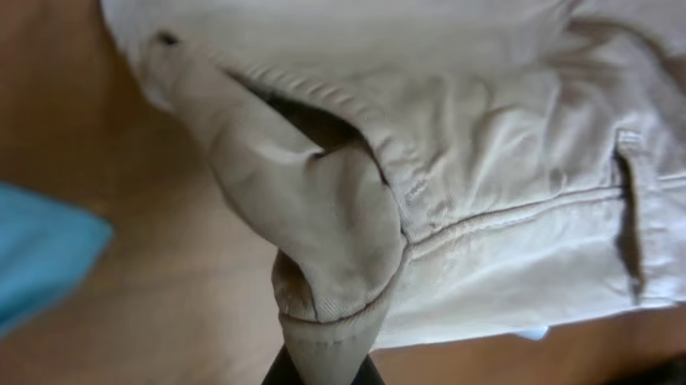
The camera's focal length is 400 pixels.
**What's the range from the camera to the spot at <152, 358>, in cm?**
31.3 cm

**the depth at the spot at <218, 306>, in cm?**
31.9 cm

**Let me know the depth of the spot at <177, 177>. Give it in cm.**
27.9 cm

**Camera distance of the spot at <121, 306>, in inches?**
11.5 in

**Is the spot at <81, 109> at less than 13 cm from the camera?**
no

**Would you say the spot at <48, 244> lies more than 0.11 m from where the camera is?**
yes

